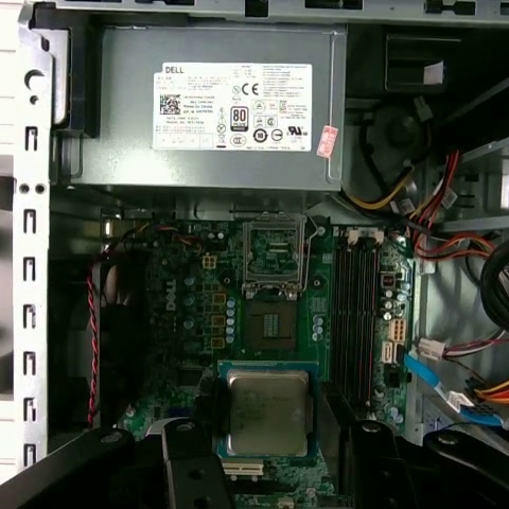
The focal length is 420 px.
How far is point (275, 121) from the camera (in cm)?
20.6
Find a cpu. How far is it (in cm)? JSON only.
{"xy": [264, 409], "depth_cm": 15.6}
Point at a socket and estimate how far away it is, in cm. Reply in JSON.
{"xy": [275, 256], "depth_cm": 34.9}
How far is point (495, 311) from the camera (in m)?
0.32
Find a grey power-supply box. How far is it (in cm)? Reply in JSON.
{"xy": [212, 118], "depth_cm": 20.6}
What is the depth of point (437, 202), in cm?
30.6
